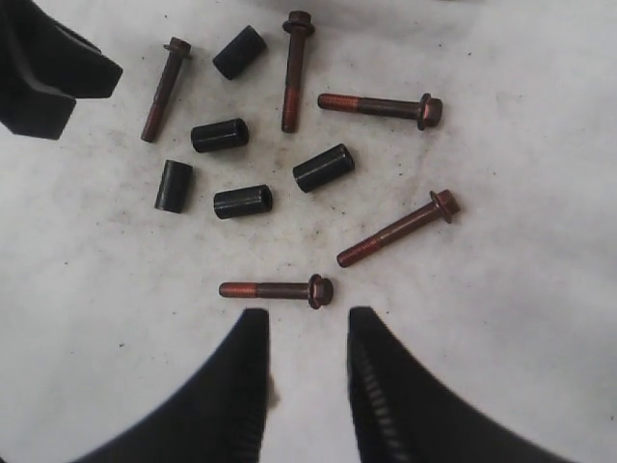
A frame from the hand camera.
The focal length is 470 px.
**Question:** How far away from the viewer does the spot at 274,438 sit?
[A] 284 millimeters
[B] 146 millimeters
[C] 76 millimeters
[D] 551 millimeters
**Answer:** A

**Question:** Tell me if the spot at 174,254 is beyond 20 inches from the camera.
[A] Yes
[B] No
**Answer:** B

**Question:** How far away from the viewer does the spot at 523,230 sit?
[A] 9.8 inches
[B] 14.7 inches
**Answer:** A

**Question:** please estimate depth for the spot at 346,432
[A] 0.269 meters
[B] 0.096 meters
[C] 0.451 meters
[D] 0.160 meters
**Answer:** A

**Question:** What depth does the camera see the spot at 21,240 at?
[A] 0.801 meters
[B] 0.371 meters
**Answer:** B

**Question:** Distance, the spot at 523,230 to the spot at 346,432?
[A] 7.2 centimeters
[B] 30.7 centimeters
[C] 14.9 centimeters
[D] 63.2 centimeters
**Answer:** C

